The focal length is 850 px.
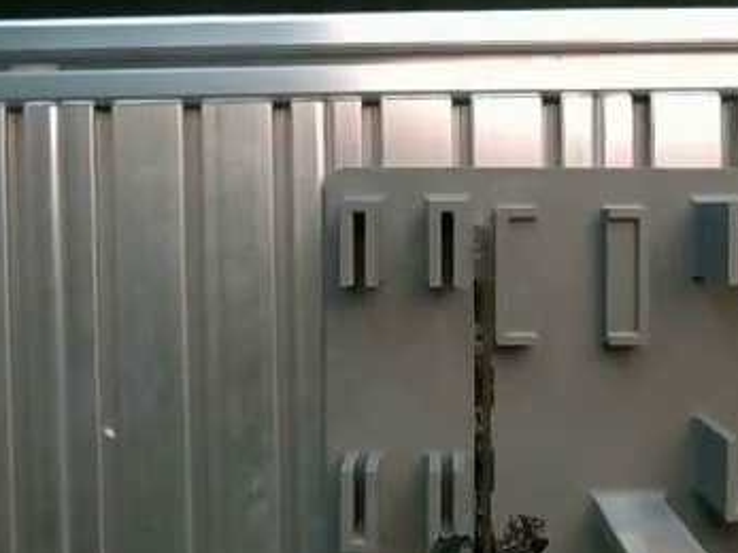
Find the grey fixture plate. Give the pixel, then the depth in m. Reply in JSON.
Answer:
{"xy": [571, 403], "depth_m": 0.363}

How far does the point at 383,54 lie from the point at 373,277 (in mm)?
100

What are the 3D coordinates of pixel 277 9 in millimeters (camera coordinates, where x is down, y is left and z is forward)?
(-378, 129, 1180)

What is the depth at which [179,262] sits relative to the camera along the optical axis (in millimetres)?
377

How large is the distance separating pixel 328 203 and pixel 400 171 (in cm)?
3.4

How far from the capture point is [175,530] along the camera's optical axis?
1.274 ft

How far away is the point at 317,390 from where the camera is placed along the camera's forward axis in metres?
0.38

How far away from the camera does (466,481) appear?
1.197ft

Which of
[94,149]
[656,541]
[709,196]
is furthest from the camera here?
[94,149]

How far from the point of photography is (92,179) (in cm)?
37.8

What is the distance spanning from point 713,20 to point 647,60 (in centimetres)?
3.4

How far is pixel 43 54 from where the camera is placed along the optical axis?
1.226 feet

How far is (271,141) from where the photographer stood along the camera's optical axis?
1.213 ft

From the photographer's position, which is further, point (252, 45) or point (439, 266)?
point (252, 45)

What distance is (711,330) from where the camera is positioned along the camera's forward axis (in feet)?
1.17

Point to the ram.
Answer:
(483,379)

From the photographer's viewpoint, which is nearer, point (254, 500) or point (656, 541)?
point (656, 541)

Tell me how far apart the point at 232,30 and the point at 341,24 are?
0.155 ft

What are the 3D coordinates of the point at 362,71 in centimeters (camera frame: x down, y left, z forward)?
(-9.0, 0.3, 36.5)
